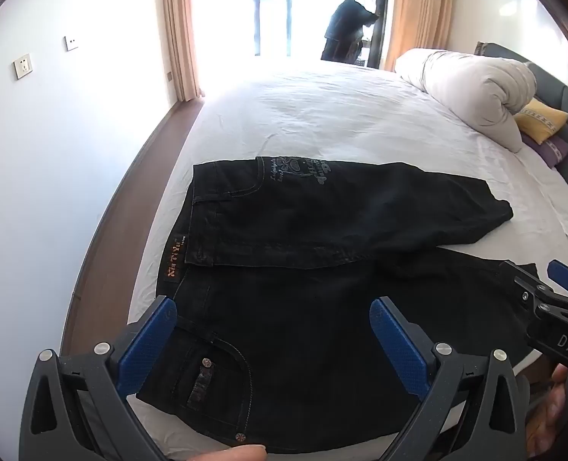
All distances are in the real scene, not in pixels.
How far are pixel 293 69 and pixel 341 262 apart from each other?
40.68 inches

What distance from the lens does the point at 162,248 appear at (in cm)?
26.7

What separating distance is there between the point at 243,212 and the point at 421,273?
0.791ft

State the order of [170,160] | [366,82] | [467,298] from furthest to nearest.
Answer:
[170,160], [366,82], [467,298]

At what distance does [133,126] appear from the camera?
4.096 feet

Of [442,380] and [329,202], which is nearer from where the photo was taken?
[442,380]

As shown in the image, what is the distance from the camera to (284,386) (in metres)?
0.184

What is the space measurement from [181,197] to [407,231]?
324 mm

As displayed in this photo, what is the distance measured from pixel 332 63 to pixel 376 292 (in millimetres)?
1474

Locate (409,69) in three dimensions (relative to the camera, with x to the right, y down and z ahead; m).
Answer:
(0.898, -1.135, 1.210)

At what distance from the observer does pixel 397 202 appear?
34.9 cm

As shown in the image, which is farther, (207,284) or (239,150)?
(239,150)

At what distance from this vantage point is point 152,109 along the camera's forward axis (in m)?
1.445

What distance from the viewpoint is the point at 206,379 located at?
0.181 meters

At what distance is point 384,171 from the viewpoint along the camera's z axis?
40.5cm

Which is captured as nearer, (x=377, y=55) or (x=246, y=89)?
(x=246, y=89)

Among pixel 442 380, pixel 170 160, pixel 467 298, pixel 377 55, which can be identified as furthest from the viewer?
pixel 377 55

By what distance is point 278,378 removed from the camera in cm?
18.7

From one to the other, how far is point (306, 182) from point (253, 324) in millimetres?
226

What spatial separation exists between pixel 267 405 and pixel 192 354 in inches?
3.42

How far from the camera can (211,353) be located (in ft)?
0.652

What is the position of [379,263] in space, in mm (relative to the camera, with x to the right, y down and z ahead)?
(112, 38, 260)

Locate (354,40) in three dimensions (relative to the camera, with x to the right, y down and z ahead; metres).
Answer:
(0.662, -1.726, 1.562)
